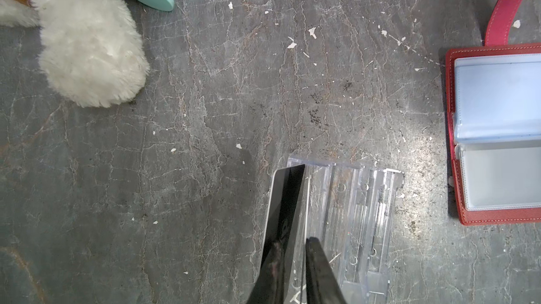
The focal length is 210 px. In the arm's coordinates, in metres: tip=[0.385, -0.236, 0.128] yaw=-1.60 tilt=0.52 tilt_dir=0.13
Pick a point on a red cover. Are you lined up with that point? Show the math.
Red cover: pixel (508, 3)
Going straight down, the gripper lands at: (303, 197)
Offset right in the picture ~ 0.190 m
Offset up in the picture ~ 0.171 m
Picture right, in the arm's axes = (cos(yaw), sin(yaw)) = (cos(-1.60), sin(-1.60)) = (-0.029, -1.000)
Picture up, in the arm's axes = (-sin(yaw), cos(yaw)) = (1.000, -0.029)
Move = offset right * picture right + offset up * picture up = 0.190 * (-0.029, -1.000) + 0.171 * (1.000, -0.029) = (0.165, -0.195) m
Goal = tip + move = (0.385, -0.236) + (0.165, -0.195) = (0.550, -0.431) m
Length of the move = sqrt(0.165**2 + (-0.195)**2) = 0.255 m
Lined up (within 0.02 m)? 0.255 >= 0.02, so no
